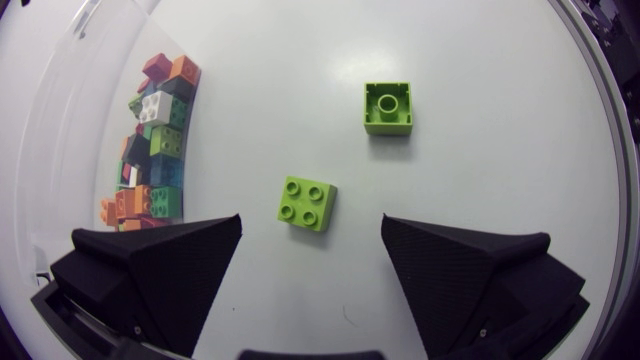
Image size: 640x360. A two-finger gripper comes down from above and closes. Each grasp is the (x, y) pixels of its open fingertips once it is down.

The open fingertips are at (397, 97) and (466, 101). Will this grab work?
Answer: No

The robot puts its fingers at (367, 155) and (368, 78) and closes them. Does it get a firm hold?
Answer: Yes

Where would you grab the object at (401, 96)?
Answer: [[351, 114], [425, 114]]

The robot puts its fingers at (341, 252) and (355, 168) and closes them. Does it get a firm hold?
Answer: No

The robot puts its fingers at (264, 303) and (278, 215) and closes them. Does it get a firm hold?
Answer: No

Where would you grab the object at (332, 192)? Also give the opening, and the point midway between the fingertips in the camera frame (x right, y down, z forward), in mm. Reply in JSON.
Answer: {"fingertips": [[277, 195], [347, 212]], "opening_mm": 55, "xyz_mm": [0, 29, 159]}

